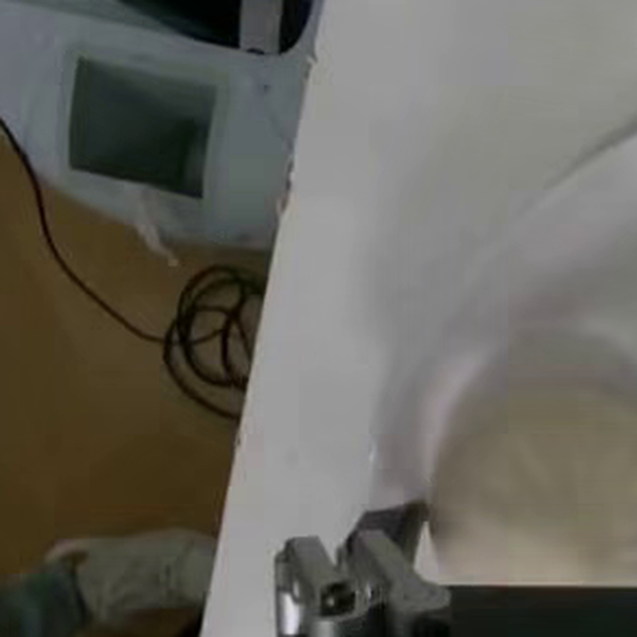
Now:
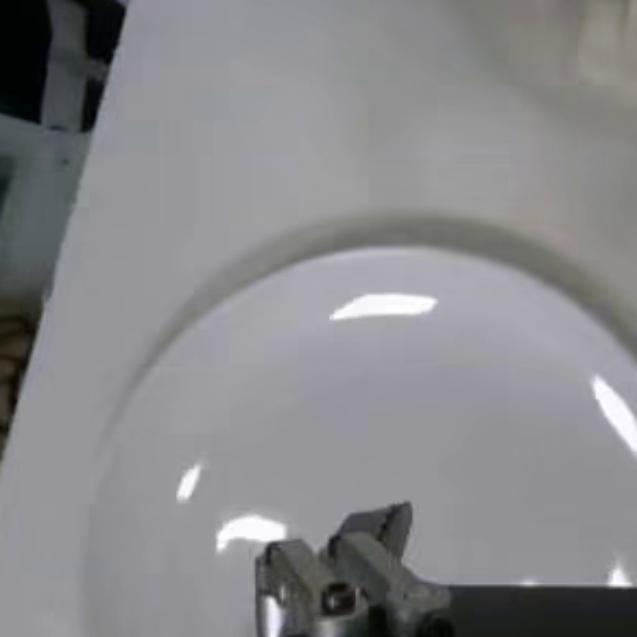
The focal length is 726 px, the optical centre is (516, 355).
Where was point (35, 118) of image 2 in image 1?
[234, 42]
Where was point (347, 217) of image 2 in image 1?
out of view
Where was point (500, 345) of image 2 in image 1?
out of view
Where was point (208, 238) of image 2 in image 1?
[503, 102]
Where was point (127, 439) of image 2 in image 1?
[409, 412]
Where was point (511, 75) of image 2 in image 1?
out of view
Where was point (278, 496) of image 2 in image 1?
hidden
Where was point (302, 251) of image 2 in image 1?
out of view
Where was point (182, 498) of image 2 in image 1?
hidden
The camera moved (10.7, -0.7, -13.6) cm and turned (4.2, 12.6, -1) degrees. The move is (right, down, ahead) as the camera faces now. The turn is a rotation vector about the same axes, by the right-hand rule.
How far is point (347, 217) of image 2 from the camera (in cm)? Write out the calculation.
Same point in image 1: out of view, so can't triangulate
Depth ≈ 39.7 cm
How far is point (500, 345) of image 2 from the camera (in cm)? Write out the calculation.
Same point in image 1: out of view, so can't triangulate
Depth ≈ 39.1 cm
